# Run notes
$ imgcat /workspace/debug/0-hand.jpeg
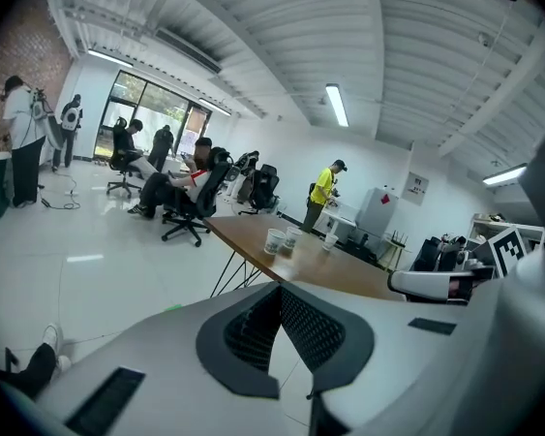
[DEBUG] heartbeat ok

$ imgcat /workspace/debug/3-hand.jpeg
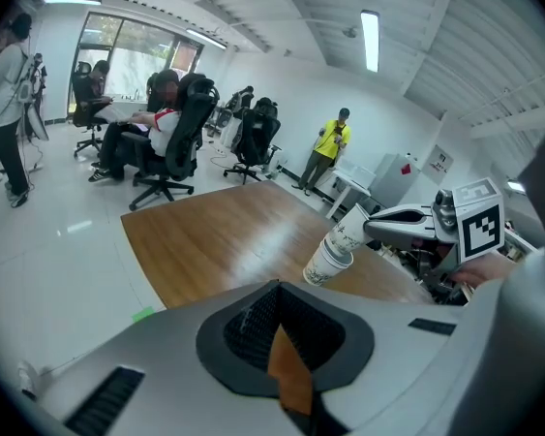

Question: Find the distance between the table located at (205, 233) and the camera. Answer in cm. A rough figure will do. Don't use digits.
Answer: thirty-two centimetres

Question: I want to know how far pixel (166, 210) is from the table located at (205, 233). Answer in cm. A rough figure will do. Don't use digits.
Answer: eleven centimetres

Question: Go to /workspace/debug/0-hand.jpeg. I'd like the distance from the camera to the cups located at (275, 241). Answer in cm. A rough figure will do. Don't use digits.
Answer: fifty-nine centimetres

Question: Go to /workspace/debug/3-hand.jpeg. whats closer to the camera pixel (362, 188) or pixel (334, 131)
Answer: pixel (362, 188)

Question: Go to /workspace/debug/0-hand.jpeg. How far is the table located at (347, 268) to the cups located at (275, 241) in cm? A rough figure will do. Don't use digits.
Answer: forty-three centimetres

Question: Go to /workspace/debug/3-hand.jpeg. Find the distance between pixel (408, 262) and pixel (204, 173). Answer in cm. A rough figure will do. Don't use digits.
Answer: four hundred twenty-six centimetres

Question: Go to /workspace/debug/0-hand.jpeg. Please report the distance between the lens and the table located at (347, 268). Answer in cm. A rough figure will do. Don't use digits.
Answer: seventy centimetres

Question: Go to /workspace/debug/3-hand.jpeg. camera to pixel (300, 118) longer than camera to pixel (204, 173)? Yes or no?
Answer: yes

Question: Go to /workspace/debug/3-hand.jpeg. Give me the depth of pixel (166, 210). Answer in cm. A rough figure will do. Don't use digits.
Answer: thirty-one centimetres

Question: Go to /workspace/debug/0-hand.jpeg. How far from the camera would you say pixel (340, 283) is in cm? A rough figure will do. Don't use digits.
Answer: fifty-six centimetres

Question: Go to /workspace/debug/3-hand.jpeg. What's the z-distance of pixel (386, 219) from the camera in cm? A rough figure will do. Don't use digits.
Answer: twenty centimetres

